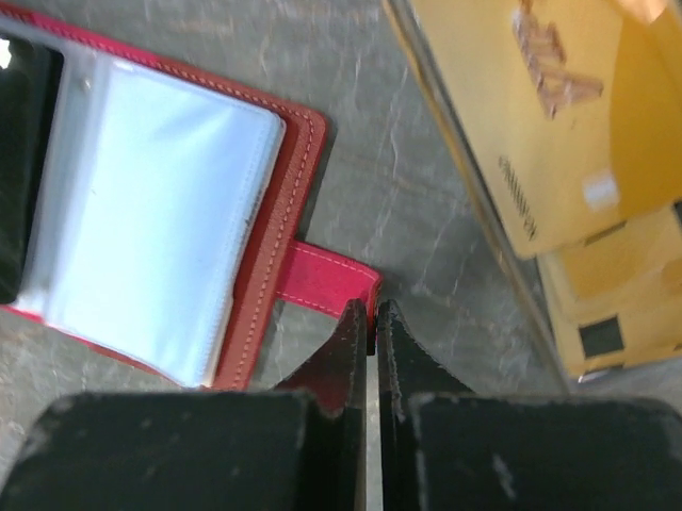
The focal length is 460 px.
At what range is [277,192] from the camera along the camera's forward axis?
0.495ft

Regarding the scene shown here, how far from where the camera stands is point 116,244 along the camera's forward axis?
0.518 ft

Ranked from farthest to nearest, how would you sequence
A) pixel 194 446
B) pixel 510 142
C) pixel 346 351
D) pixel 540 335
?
pixel 540 335
pixel 510 142
pixel 346 351
pixel 194 446

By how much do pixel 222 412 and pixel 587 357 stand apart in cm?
14.1

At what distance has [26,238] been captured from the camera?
0.162 metres

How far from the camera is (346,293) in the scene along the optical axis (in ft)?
0.513

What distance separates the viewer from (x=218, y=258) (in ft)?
0.497

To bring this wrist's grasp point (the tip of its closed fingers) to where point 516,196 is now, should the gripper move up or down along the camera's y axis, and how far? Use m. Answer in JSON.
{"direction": "up", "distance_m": 0.034}

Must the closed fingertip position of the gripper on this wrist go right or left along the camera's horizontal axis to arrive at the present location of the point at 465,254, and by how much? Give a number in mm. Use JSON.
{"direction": "right", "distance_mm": 30}

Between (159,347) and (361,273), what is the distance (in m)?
0.073

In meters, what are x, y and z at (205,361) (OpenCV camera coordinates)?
(-0.045, 0.036, 0.159)

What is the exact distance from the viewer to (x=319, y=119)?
0.480 feet

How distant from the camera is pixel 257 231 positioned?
0.504 ft

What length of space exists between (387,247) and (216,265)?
5.6cm

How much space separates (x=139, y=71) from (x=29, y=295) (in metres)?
0.086

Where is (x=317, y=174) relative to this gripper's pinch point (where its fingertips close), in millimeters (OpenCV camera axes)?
(-19, -44, 4)

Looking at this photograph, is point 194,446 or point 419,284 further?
point 419,284

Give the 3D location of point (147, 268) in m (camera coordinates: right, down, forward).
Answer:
(-0.063, 0.004, 0.157)

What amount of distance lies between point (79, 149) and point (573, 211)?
6.09 inches

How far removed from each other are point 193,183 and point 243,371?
0.218 ft

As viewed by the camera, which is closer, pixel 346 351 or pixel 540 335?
pixel 346 351

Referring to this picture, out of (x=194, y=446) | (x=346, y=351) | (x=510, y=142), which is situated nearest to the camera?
(x=194, y=446)

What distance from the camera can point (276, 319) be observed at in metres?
0.165

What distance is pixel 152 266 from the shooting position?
0.157 meters

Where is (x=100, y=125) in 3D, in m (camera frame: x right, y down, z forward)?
(-0.076, -0.042, 0.153)

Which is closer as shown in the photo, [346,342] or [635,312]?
[346,342]

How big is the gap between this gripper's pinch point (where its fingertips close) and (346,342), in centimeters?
4.5
